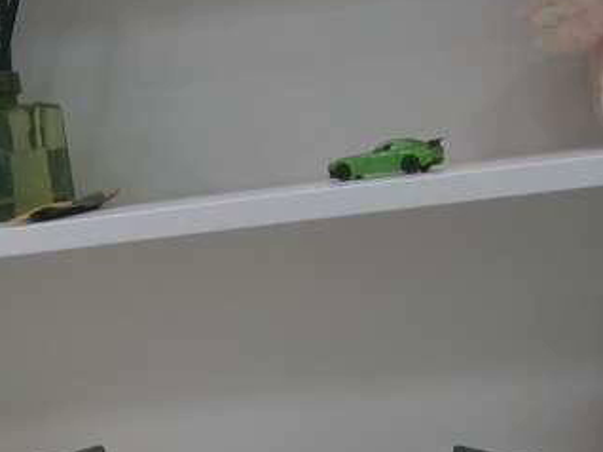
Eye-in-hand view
* **the tiny glossy green toy car at (385, 160) distance from lens:** 52.8 cm
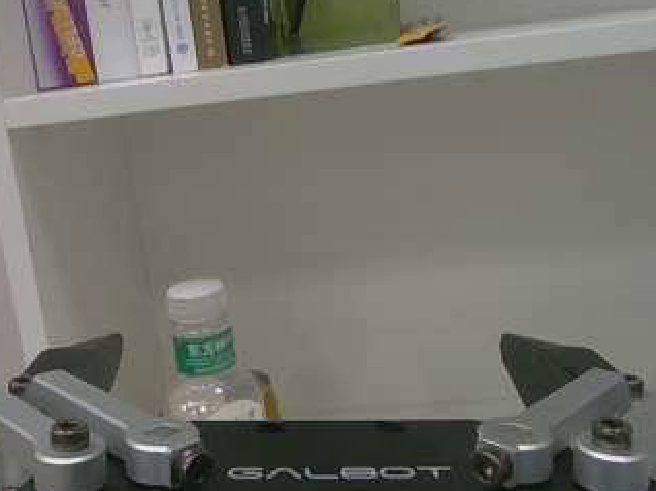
* **pixel (438, 316) distance from lens:** 76.5 cm
